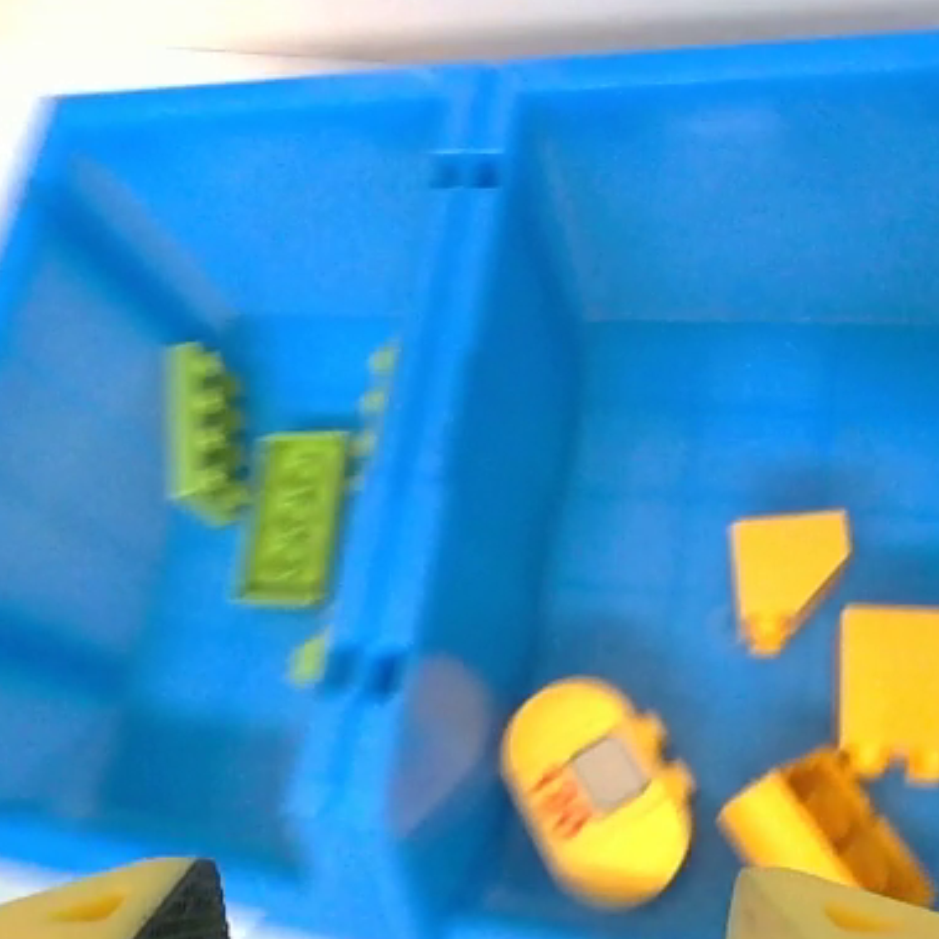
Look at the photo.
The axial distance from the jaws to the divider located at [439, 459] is 15.0cm.
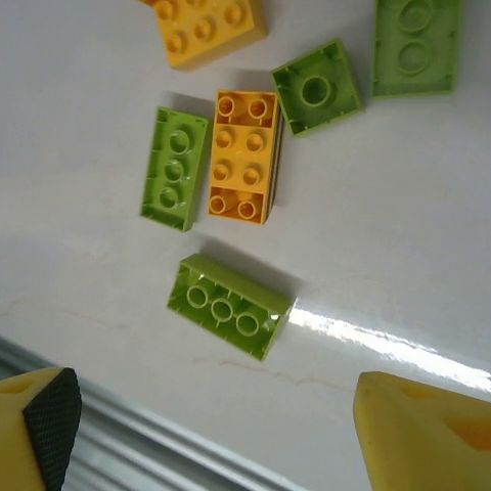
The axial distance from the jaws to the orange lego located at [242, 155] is 12.8cm.
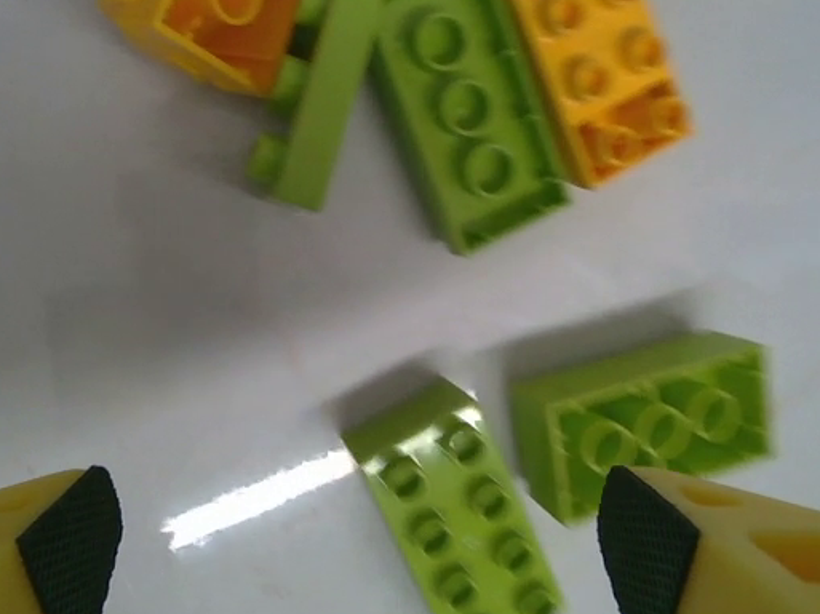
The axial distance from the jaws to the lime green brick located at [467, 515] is 4.0cm.
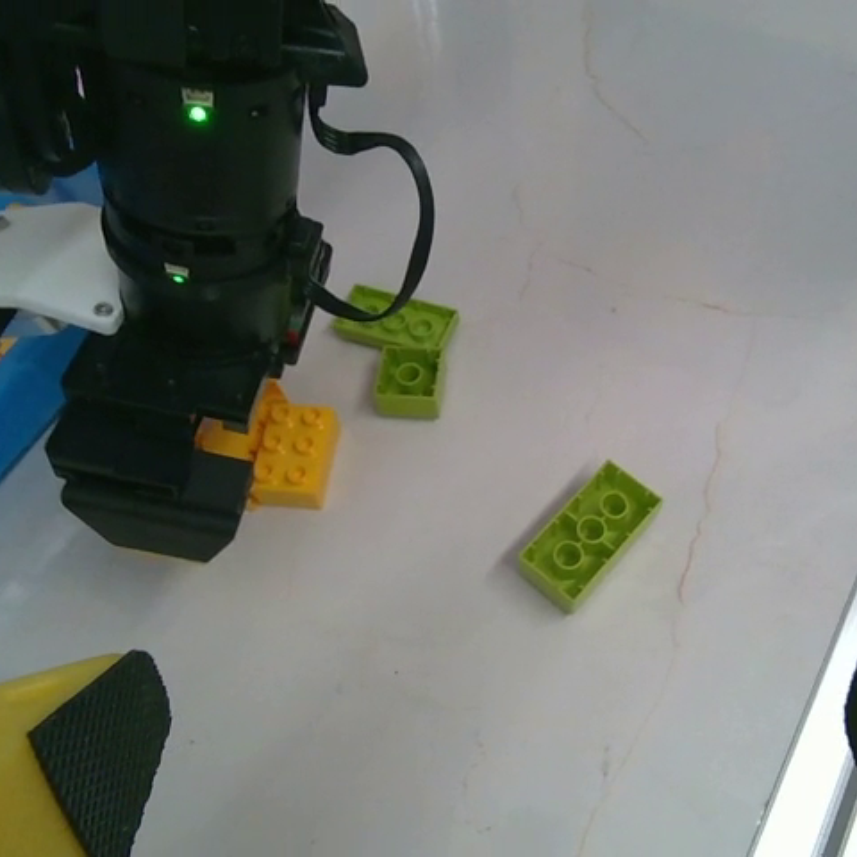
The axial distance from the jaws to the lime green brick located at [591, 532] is 19.6cm.
